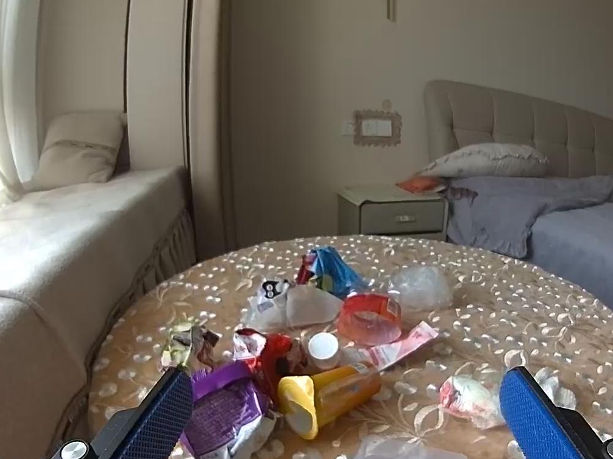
**Question:** The purple wrapper seen at (224, 419) or the white bag, farther from camera?
**Answer:** The white bag.

**Question:** The yellow cap or the round table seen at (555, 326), farther from camera?
**Answer:** The round table.

**Question:** The blue wrapper seen at (329, 267) or the red cup, farther from camera?
**Answer:** The blue wrapper.

**Question:** Can you estimate how wide the red cup actually is?
**Answer:** 75 millimetres.

